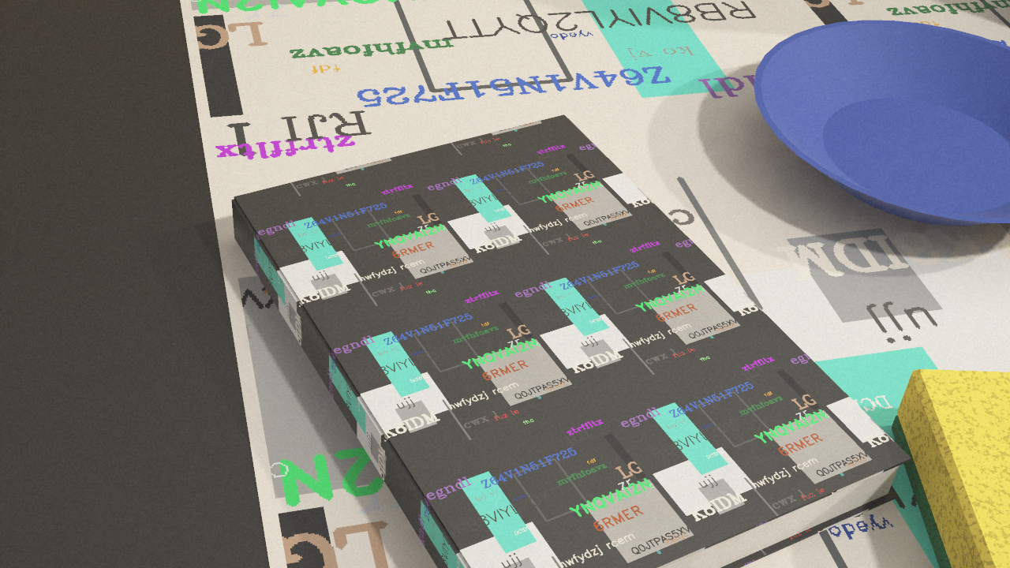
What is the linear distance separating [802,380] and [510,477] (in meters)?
0.103

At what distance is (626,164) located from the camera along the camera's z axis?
1.731ft

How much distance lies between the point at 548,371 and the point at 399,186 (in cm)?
10.6

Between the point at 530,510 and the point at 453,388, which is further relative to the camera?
the point at 453,388

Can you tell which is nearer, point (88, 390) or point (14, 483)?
point (14, 483)

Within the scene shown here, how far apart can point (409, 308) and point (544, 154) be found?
0.340 ft

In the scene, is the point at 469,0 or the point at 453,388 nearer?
the point at 453,388

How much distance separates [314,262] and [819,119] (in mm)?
237

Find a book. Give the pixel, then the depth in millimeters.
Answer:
[556,362], 409 millimeters

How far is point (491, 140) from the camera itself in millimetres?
501

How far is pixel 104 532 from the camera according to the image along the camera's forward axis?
14.56 inches

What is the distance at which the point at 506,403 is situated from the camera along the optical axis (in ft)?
1.292

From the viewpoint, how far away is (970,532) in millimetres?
360

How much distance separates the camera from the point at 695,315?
16.97 inches

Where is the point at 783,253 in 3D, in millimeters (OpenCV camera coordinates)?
(104, -11, 490)

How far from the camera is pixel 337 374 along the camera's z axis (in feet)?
1.327

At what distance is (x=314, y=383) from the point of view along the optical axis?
1.379 feet

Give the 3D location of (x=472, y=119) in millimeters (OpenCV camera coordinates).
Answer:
(-14, -69, 545)
